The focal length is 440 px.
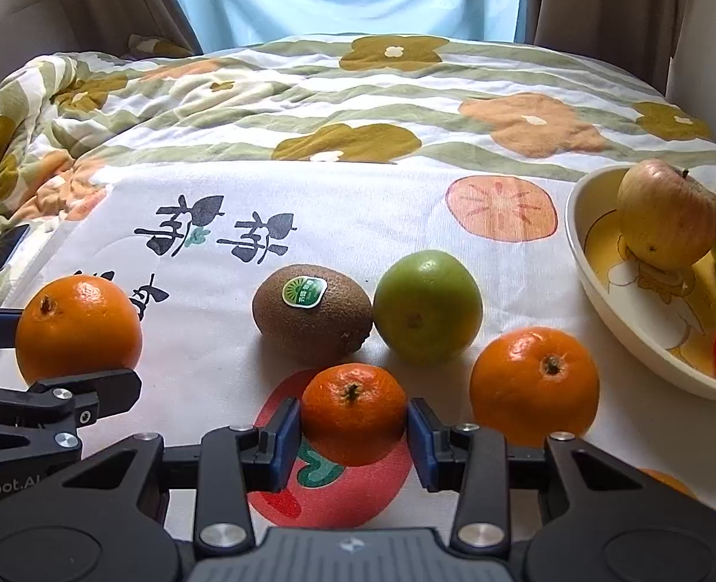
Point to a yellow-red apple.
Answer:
(668, 213)

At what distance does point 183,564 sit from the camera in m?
0.050

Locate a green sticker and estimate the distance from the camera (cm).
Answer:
(304,292), 20.5 cm

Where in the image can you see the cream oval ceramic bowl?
(586, 237)

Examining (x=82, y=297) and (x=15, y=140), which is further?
(x=15, y=140)

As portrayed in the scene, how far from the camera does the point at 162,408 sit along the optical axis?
0.208 m

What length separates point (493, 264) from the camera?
263mm

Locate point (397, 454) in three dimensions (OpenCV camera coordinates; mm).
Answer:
(18, 73, 186)

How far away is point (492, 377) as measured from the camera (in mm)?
169

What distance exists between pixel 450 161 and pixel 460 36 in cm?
101.8

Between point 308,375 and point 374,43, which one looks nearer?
point 308,375

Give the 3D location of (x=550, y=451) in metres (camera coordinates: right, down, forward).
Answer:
(0.042, 0.034, 0.084)

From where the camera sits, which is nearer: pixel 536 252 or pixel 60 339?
pixel 60 339

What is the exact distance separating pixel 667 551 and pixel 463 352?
176mm

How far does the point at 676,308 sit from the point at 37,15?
1.820 meters

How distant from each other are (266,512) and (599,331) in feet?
0.651

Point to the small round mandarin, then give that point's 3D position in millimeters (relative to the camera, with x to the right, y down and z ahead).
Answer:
[353,405], at (-1, 34, 129)

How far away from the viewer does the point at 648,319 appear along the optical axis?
218mm

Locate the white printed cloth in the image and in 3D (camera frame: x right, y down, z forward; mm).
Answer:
(374, 225), at (11, -44, 294)

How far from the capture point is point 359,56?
104.1cm

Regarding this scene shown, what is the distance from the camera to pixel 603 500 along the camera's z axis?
2.35 inches

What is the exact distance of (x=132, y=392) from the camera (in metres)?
0.155
